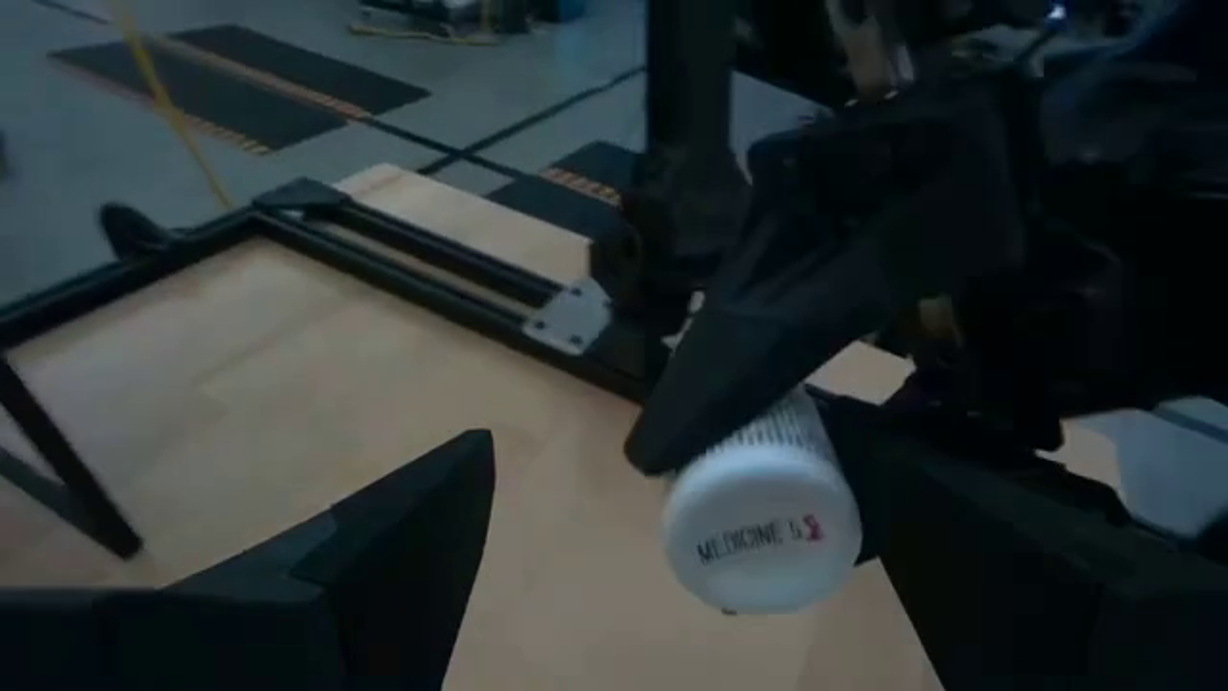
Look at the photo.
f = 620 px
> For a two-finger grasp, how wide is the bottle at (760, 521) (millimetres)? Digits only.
34
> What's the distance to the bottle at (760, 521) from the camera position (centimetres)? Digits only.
10.8
